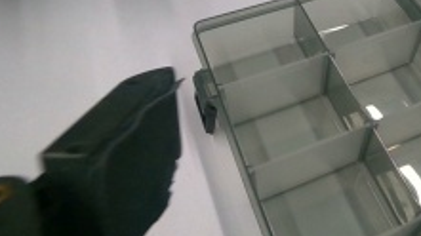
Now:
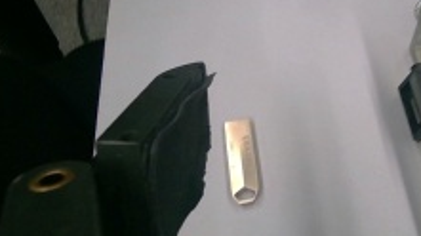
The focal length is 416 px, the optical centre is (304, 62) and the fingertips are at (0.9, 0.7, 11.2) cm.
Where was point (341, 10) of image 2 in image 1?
[156, 48]
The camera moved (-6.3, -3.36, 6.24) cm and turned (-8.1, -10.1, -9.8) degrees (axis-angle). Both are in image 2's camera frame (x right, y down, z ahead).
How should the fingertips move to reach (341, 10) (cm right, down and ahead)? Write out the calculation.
In image 1: (156, 48)
Lens distortion: small
With the camera's turn undone = (156, 48) rotated by (8.1, 10.1, 9.8) degrees = (242, -28)
Parallax in x = 242 - 341 = -99 px
Pixels from centre = 242 - 304 = -62 px
Depth = (focal length * move right - pixels from centre * move ahead) / parallax = (416 * (-6.3) - (-62) * 6.24) / (-99) = (-2620.8 - (-386.88)) / (-99) = -2233.92 / (-99) = 22.6 cm
Right of the camera = (x - centre x) * depth / focal length = (341 - 304) * 22.6 / 416 = 2.0 cm
Down from the camera = (y - centre y) * depth / focal length = (10 - 62) * 22.6 / 416 = -2.8 cm
Offset = (right, down, depth) - fingertips = (2.0, -2.8, 22.6) - (0.9, 0.7, 11.2) = (1.1, -3.5, 11.4) cm
Between the fingers? no
